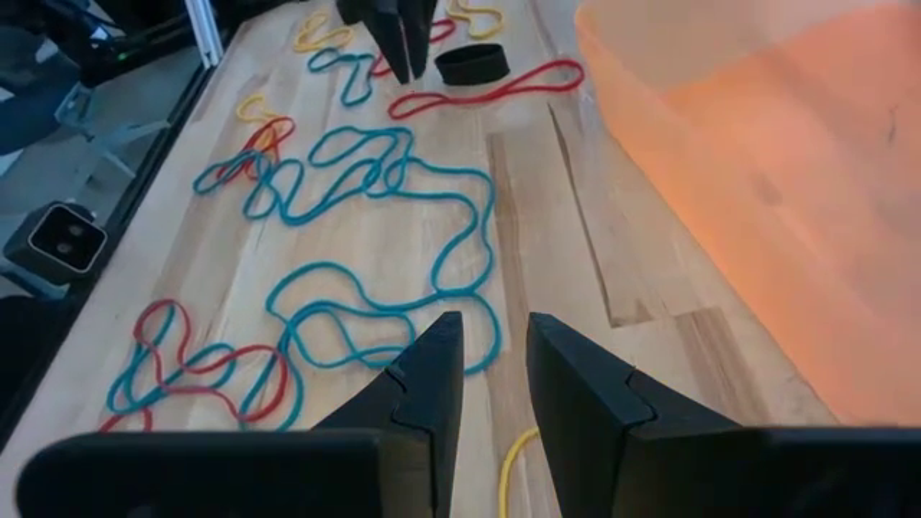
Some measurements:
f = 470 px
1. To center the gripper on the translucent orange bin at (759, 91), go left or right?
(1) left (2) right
(2)
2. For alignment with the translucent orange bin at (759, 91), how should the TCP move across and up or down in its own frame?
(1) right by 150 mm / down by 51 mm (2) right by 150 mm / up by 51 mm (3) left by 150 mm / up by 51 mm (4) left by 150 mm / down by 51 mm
(2)
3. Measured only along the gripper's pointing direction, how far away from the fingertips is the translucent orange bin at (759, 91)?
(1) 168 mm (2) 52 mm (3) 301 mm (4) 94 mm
(1)
